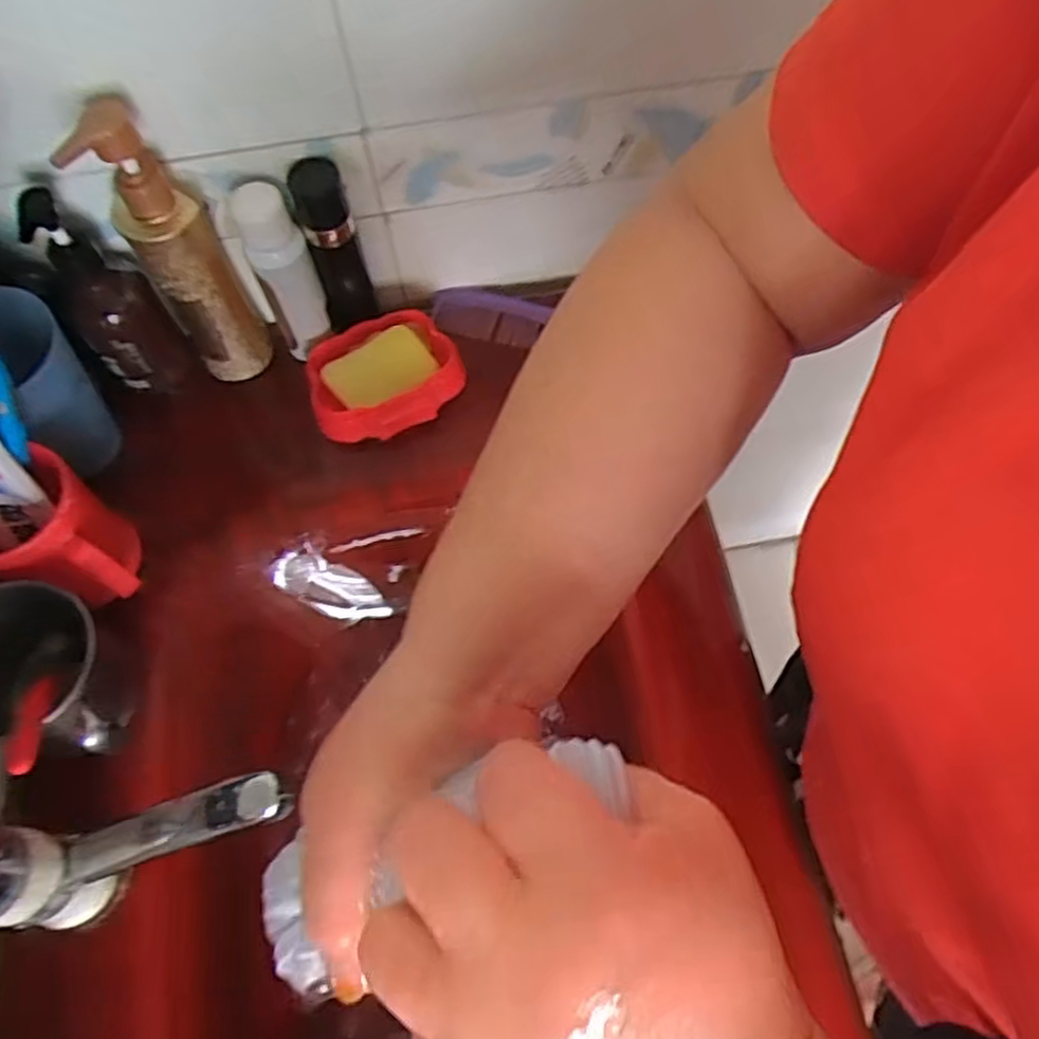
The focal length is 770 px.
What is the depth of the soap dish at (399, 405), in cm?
61.0
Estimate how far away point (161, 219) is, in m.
0.512
